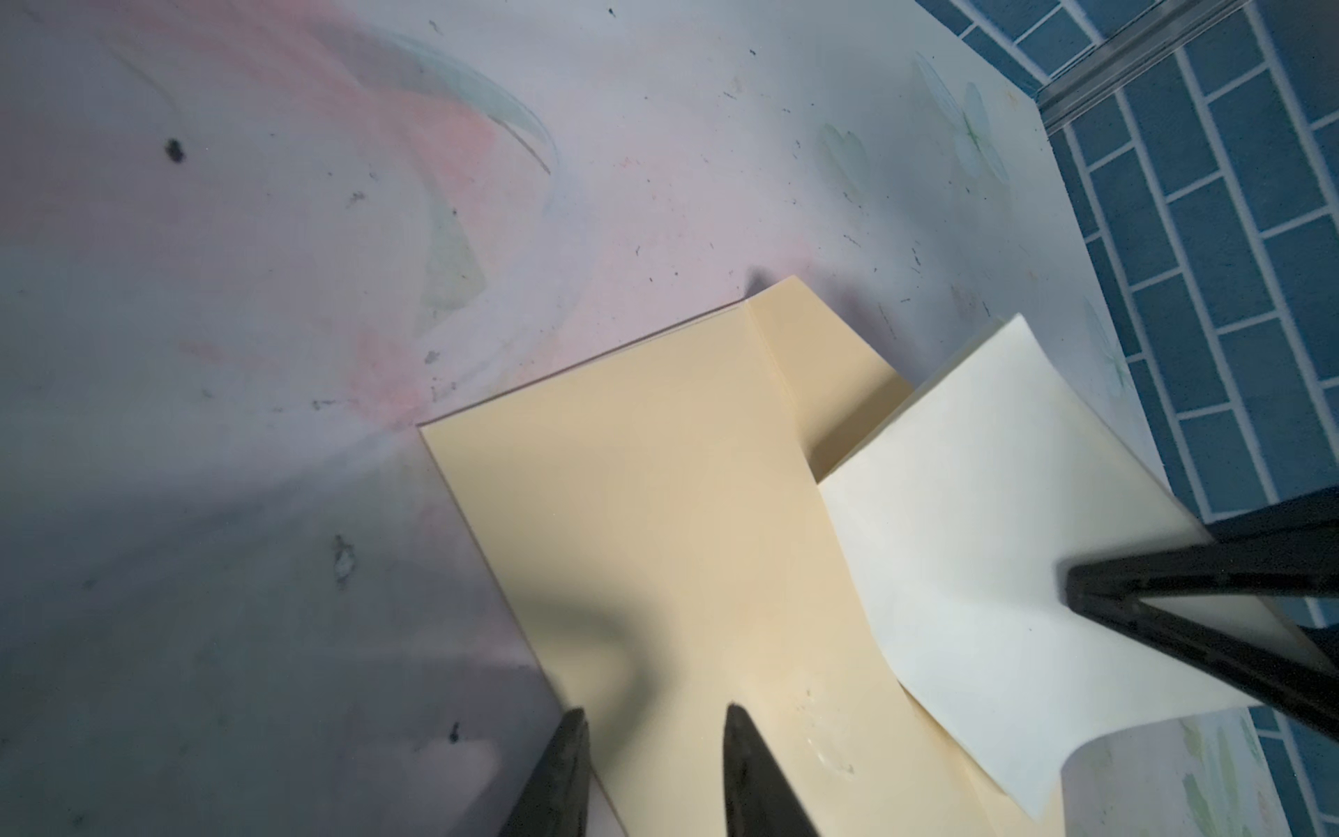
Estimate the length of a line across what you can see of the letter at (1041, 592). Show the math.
Physical size ≈ 12.7 cm
Opposite edges: (893, 420), (1153, 722)
Size in the image = sqrt((1153 - 893)^2 + (722 - 420)^2) = 399 px
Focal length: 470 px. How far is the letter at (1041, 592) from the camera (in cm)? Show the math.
Distance = focal length * physical size / size in the image = 470 * 12.7 / 399 = 15.0 cm
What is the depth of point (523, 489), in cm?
10.5
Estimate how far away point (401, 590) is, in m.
0.088
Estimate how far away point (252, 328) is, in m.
0.085
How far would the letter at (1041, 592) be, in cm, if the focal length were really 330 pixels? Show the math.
Distance = focal length * physical size / size in the image = 330 * 12.7 / 399 = 10.5 cm
